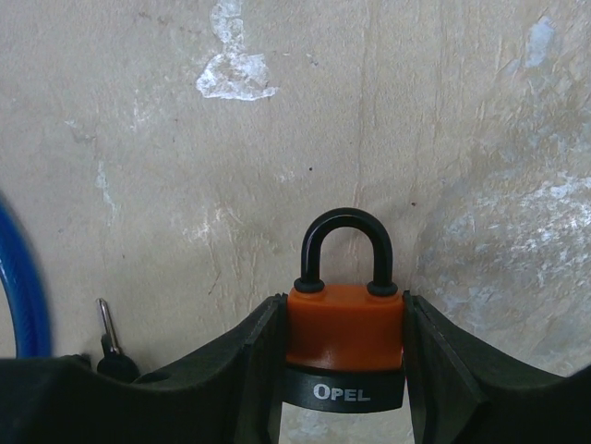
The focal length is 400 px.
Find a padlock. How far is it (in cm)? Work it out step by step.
Position in the image: (343, 351)
Endpoints: (344, 208), (344, 412)
Size in pixels = 412 − 208 = 204 px
True size ≈ 7.2 cm
Distance = focal length × true size ÷ size in pixels = 400 × 7.2 ÷ 204 = 14.1 cm
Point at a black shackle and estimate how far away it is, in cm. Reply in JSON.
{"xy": [352, 217], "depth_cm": 14.0}
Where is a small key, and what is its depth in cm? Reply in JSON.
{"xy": [118, 367], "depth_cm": 20.2}
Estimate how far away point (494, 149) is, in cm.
14.9
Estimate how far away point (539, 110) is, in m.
0.143
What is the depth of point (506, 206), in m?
0.154
